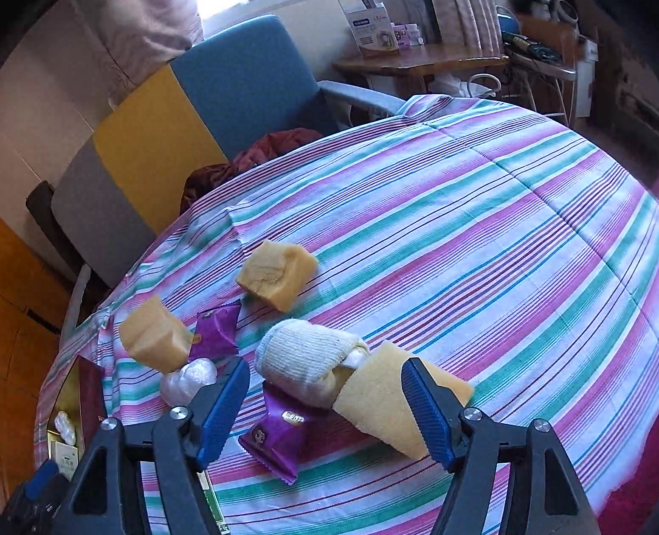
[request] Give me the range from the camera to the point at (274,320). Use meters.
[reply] 0.236 m
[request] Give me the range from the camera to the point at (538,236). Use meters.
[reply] 0.192 m
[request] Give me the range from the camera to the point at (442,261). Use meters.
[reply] 0.216 m
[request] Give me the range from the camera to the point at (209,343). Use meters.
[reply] 0.211 m
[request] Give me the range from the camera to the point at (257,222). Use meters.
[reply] 0.335 m
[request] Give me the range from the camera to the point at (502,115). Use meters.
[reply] 0.333 m
